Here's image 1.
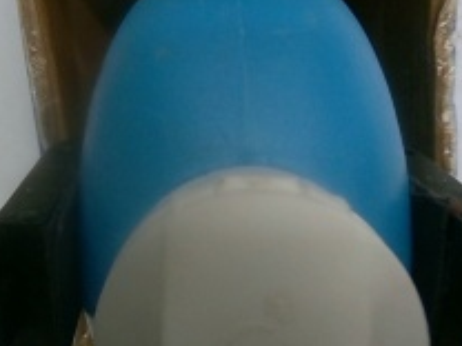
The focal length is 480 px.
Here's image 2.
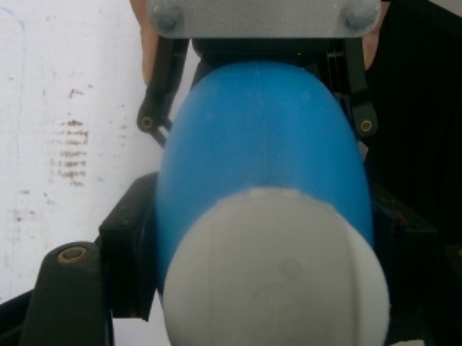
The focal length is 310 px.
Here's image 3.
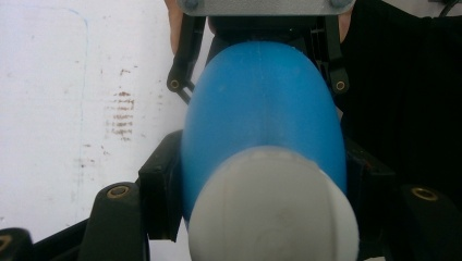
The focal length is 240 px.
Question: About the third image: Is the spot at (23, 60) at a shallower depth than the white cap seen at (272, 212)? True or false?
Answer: false

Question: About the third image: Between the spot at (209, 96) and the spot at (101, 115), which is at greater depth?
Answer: the spot at (101, 115)

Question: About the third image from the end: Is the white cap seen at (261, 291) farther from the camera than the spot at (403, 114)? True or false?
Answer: false

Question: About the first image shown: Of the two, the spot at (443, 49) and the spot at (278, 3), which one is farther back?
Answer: the spot at (443, 49)

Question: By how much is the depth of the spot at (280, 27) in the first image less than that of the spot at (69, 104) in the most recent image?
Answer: 27.8 cm

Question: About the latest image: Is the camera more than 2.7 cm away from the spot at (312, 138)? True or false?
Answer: true

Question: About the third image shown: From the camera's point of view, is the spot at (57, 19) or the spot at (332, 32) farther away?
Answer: the spot at (57, 19)

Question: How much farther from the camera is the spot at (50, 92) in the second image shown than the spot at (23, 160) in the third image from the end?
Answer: 5.3 cm

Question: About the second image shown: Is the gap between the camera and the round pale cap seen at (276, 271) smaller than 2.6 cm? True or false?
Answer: false

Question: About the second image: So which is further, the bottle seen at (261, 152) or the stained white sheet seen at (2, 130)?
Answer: the stained white sheet

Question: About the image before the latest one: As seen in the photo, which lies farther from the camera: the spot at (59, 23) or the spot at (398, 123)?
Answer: the spot at (398, 123)

